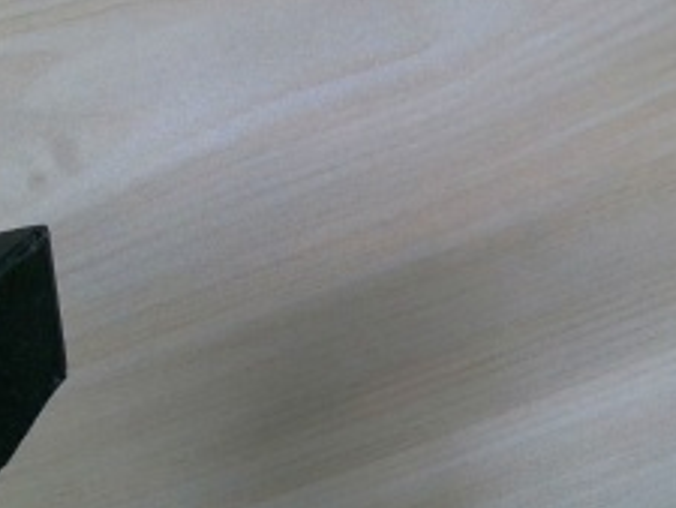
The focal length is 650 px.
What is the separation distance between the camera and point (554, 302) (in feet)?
0.48

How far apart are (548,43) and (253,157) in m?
0.07

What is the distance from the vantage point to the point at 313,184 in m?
0.15

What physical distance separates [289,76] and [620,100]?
3.04 inches

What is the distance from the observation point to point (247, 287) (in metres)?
0.14

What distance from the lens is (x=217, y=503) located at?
138mm

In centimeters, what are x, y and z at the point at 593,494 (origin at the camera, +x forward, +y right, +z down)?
(14.0, 5.5, 5.2)

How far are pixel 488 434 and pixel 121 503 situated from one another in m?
0.08

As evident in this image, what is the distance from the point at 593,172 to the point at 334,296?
0.07 metres

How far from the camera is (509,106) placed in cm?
15.1

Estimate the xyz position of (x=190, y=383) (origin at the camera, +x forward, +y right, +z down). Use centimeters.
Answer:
(14.1, -3.2, 2.8)

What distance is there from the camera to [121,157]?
0.15m

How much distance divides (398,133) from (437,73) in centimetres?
1.7

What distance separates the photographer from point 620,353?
0.474 feet

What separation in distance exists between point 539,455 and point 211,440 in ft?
0.23

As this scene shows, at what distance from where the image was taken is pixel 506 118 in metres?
0.15

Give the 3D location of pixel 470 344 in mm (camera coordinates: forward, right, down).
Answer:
(144, 29, 20)

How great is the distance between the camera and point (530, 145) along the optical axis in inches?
5.91
